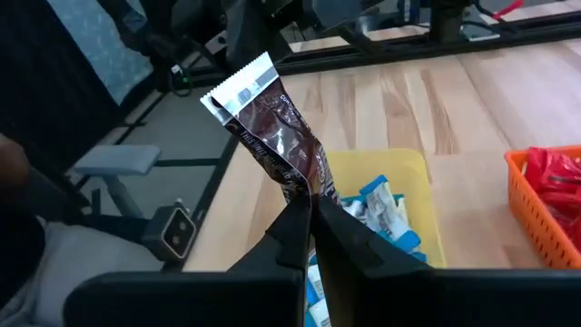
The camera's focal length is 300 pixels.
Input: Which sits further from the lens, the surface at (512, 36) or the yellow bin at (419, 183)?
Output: the surface at (512, 36)
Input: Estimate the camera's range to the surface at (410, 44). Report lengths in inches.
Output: 22.7 in
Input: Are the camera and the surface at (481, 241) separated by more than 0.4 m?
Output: no
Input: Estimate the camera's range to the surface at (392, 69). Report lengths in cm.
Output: 55.8 cm
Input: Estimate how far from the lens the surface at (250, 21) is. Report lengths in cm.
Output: 16.3 cm
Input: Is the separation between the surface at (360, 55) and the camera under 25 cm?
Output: no
